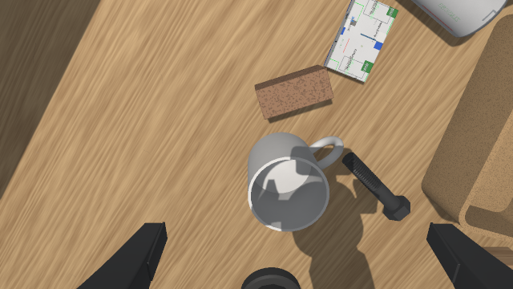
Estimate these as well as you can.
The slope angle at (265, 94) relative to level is 0°.
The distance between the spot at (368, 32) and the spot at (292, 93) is 11.3 cm.
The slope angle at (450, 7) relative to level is 48°.
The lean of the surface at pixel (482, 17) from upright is 64°.
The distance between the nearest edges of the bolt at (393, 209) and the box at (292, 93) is 8.4 cm.
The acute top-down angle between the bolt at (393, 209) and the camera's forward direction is 40°.
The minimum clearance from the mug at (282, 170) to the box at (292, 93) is 3.2 cm.
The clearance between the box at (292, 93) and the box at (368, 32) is 0.6 cm.
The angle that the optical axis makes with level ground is 73°.
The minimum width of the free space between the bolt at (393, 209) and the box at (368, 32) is 8.8 cm.
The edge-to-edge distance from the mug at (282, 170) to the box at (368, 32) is 7.2 cm.
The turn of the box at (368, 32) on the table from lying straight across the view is 69°.
